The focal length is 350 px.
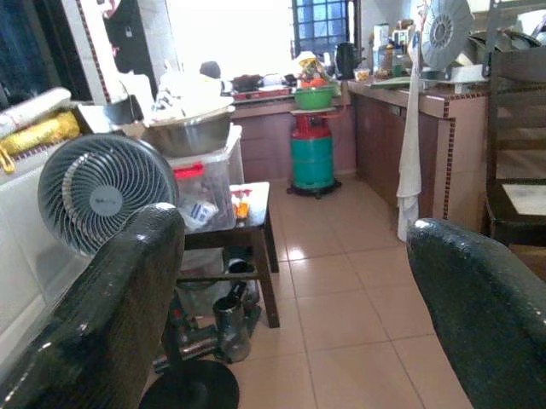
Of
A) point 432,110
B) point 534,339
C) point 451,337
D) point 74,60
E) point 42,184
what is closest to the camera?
point 534,339

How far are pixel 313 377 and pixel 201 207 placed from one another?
61.2 cm

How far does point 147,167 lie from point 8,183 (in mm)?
293

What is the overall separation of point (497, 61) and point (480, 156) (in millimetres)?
327

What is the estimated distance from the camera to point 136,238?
0.07m

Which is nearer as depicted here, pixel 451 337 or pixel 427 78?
pixel 451 337

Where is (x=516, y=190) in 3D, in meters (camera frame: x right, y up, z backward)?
(0.751, 0.046, -1.069)

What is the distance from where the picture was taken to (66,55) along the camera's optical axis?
1.08 m

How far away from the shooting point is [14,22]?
2.966 feet

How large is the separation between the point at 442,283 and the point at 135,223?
7.5 cm

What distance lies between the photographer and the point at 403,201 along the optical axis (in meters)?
1.56

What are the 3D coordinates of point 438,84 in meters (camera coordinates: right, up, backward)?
(0.627, 0.461, -1.317)

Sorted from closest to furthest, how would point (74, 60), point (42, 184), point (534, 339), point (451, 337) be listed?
point (534, 339) → point (451, 337) → point (42, 184) → point (74, 60)

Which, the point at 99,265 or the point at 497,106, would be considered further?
the point at 497,106

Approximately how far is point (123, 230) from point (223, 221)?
3.247ft

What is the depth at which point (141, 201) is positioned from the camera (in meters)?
0.67

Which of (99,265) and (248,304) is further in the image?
(248,304)

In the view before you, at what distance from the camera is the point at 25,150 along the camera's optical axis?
2.456 feet

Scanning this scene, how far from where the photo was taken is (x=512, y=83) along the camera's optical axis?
1.15 meters

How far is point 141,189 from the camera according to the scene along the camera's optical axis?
673mm

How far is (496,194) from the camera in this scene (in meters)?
1.06

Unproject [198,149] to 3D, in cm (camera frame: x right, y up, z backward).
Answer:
(-22.3, 16.1, -100.6)

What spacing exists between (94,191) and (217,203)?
1.370 feet
